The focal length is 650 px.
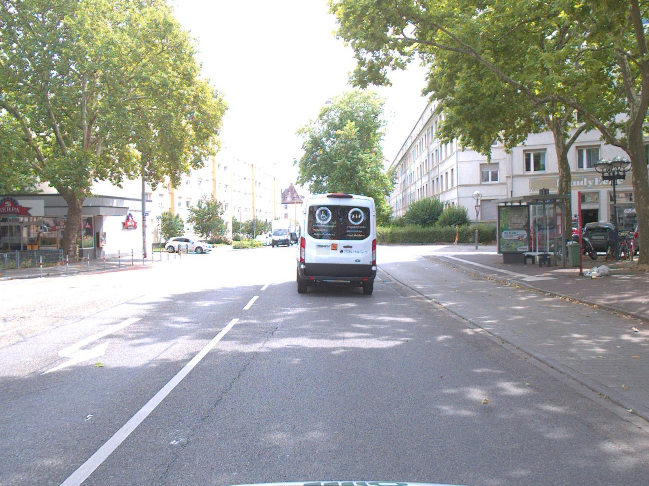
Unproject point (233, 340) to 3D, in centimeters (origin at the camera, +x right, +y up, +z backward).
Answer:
(-136, -139, -977)

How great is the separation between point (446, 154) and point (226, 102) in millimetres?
32775

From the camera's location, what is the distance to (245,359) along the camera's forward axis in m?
8.24

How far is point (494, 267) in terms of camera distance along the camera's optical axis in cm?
2396

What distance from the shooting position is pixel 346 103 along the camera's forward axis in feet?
242

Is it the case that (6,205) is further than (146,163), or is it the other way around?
(146,163)

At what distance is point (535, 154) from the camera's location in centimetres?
5327

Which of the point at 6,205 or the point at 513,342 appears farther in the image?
the point at 6,205

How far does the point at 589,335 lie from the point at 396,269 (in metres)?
16.1

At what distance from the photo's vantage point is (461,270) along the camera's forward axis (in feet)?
81.1

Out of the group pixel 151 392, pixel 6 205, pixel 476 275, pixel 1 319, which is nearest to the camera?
pixel 151 392

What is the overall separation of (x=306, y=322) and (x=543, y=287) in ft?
26.5

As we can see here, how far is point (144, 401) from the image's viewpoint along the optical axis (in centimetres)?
622

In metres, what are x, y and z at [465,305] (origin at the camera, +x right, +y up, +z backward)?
(3.05, -1.30, -14.19)

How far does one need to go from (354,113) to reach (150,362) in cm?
6878

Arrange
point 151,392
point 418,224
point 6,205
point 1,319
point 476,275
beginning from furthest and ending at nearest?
point 418,224, point 6,205, point 476,275, point 1,319, point 151,392

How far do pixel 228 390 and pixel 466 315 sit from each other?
6.81m

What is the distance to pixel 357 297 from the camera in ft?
53.0

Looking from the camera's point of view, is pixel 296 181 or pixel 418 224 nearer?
pixel 418 224

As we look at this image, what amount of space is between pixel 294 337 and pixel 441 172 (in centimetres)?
6192

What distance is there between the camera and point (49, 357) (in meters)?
8.36

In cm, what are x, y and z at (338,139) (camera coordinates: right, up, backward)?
(148, 1094, -7210)

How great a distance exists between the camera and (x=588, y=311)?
41.9ft
